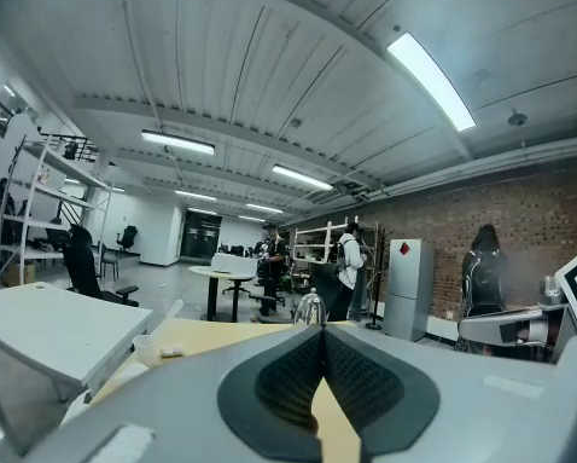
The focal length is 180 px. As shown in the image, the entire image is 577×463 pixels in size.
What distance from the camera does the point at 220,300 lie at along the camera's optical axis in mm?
3471

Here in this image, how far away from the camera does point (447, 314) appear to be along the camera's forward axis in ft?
6.176

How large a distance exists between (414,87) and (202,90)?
2.304 m

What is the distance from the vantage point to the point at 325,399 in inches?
14.69

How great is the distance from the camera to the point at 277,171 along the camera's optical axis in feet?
9.944

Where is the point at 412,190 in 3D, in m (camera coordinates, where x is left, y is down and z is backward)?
(-2.134, -0.742, -2.689)

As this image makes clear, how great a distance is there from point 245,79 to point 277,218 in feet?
13.696

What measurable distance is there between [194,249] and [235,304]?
345.8cm

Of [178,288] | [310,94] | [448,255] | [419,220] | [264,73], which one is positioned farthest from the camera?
[178,288]

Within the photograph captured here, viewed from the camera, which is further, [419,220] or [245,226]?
[245,226]

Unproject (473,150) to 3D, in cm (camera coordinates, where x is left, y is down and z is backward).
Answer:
(-257.3, -120.6, -166.5)

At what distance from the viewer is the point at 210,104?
6.862 feet

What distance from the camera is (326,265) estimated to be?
146.2cm

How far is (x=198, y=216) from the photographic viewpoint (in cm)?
544.6

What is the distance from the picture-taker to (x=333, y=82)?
154.0 centimetres

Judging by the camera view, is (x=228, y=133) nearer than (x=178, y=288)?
Yes

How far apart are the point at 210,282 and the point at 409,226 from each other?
3.369 metres

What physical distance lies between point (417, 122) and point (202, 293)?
4856 millimetres

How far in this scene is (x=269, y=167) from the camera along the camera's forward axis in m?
3.758

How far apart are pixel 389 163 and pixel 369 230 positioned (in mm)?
1462

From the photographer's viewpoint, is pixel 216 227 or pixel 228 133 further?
pixel 216 227

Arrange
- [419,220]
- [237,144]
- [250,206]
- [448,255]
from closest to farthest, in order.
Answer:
[448,255]
[419,220]
[237,144]
[250,206]

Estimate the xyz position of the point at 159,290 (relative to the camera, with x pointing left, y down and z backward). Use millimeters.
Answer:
(2715, 1198, -3415)
